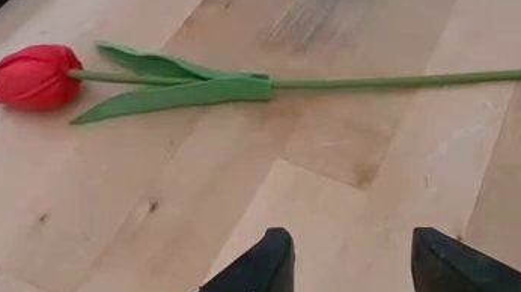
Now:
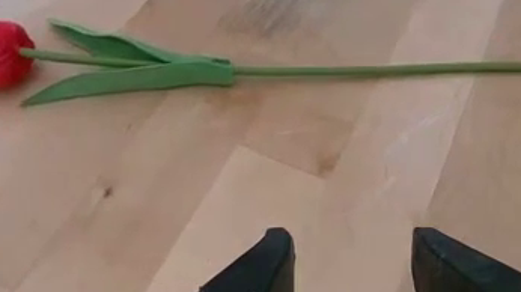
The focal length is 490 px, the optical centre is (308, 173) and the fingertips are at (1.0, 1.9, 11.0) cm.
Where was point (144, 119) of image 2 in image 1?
[186, 135]
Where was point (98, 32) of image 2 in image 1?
[142, 52]
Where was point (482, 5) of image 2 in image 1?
[519, 12]
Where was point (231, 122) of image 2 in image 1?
[270, 136]
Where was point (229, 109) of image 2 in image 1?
[268, 123]
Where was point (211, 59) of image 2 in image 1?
[250, 74]
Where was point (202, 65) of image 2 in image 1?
[241, 81]
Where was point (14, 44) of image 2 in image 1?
[63, 66]
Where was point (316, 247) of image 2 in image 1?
[355, 259]
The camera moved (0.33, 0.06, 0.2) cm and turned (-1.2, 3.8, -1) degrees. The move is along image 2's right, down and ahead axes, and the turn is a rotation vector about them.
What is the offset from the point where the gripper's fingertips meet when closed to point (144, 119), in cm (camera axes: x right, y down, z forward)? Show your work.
In image 1: (186, 135)
Lens distortion: small
Corrected for the turn = (186, 135) rotated by (1.2, -3.8, 1) degrees = (151, 121)
Disparity in x = 151 - 144 = 7 px, too small to triangulate
Estimated depth: about 23.9 cm
Right of the camera = (x - centre x) * depth / focal length = (144 - 308) * 23.9 / 490 = -8.0 cm
Down from the camera = (y - centre y) * depth / focal length = (119 - 173) * 23.9 / 490 = -2.6 cm
From the fingertips = (right, down, depth) - fingertips = (-8.0, -2.6, 23.9) - (1.0, 1.9, 11.0) = (-9.0, -4.5, 12.9) cm
Is that point where the fingertips would close? no
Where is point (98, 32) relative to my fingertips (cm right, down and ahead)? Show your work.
In image 1: (142, 52)
Lens distortion: small
Corrected for the turn = (142, 52) rotated by (1.2, -3.8, 1) degrees = (106, 35)
Disparity in x = 106 - 98 = 8 px, too small to triangulate
Estimated depth: about 25.3 cm
Right of the camera = (x - centre x) * depth / focal length = (98 - 308) * 25.3 / 490 = -10.8 cm
Down from the camera = (y - centre y) * depth / focal length = (32 - 173) * 25.3 / 490 = -7.3 cm
From the fingertips = (right, down, depth) - fingertips = (-10.8, -7.3, 25.3) - (1.0, 1.9, 11.0) = (-11.8, -9.2, 14.3) cm
Is that point where the fingertips would close? no
